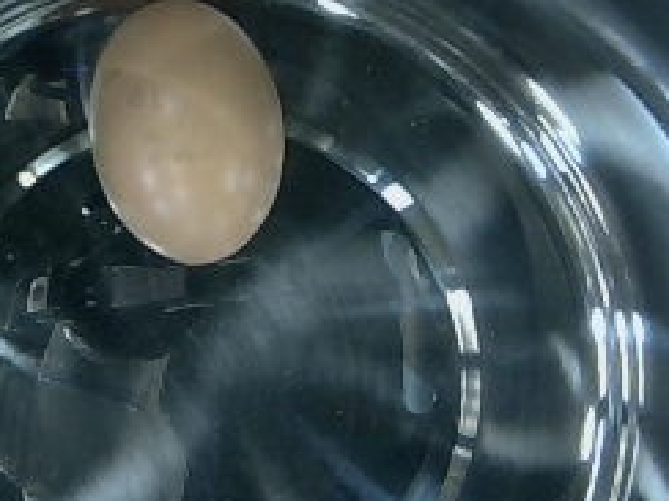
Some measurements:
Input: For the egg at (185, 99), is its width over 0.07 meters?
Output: No.
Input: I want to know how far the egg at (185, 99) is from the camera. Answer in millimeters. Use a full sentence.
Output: The egg at (185, 99) lies at roughly 273 millimeters from the camera.
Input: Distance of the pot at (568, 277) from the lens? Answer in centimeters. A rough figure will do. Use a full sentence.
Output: In camera coordinates, the pot at (568, 277) has a depth of 28 centimeters.
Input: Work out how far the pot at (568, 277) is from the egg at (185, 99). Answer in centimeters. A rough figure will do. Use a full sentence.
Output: The distance from the pot at (568, 277) to the egg at (185, 99) is 10 centimeters.
